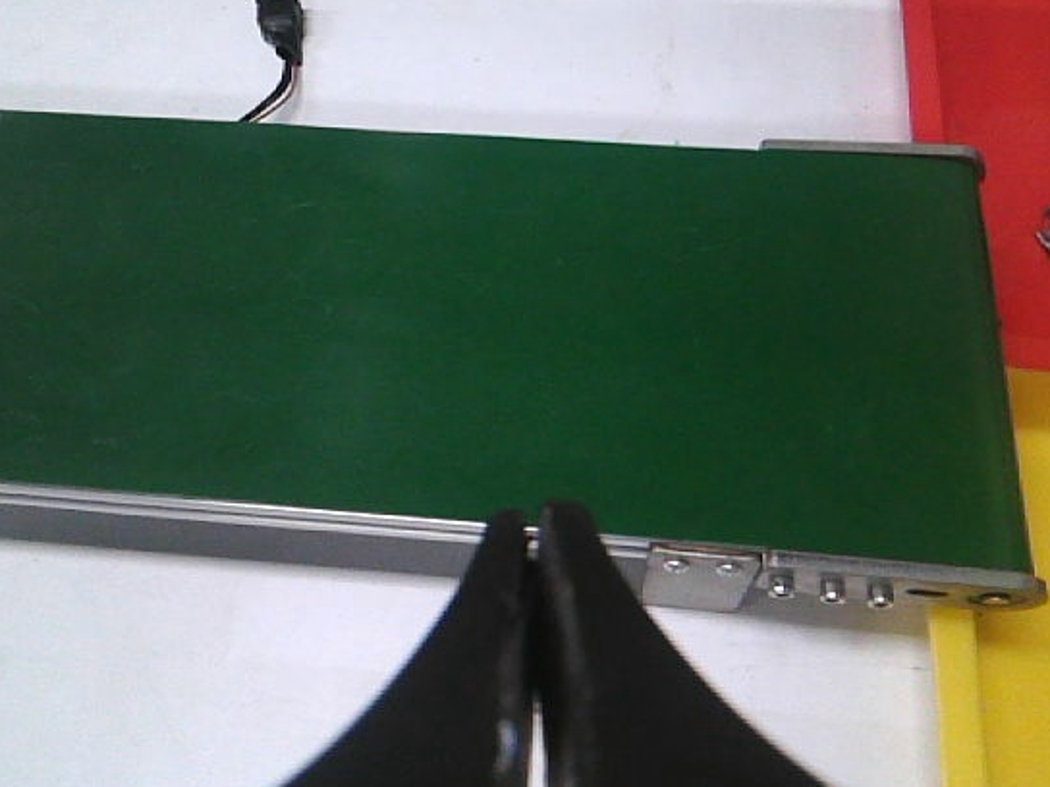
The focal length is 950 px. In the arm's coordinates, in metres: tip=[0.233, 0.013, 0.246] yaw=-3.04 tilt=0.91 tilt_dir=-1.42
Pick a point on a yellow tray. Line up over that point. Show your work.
Yellow tray: pixel (1047, 720)
Where the gripper would land: (596, 760)
Gap right in the picture ~ 0.147 m
Gap up in the picture ~ 0.017 m
Picture right, in the arm's axes = (cos(yaw), sin(yaw)) = (cos(-3.04), sin(-3.04)) = (-0.995, -0.101)
Picture up, in the arm's axes = (-sin(yaw), cos(yaw)) = (0.101, -0.995)
Move = gap right * picture right + gap up * picture up = 0.147 * (-0.995, -0.101) + 0.017 * (0.101, -0.995) = (-0.145, -0.032) m
New position = tip + move = (0.233, 0.013) + (-0.145, -0.032) = (0.088, -0.019) m
Length of the move = sqrt((-0.145)**2 + (-0.032)**2) = 0.148 m
Lined up already (within 0.02 m)? 0.148 >= 0.02, so no
